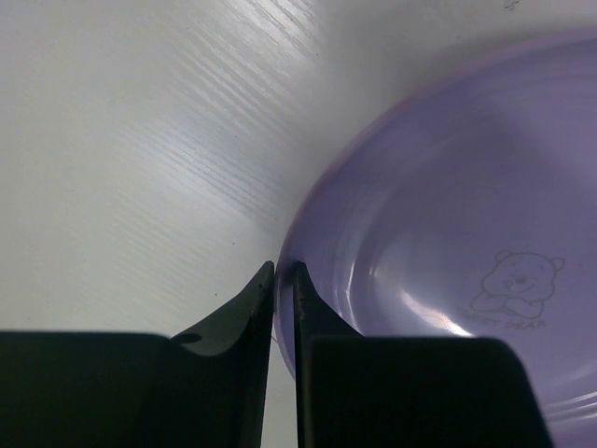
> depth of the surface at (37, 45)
134 mm
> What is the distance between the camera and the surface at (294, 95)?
132 mm
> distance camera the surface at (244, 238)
163 mm
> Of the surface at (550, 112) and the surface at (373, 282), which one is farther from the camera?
the surface at (373, 282)
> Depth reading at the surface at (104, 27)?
128 mm
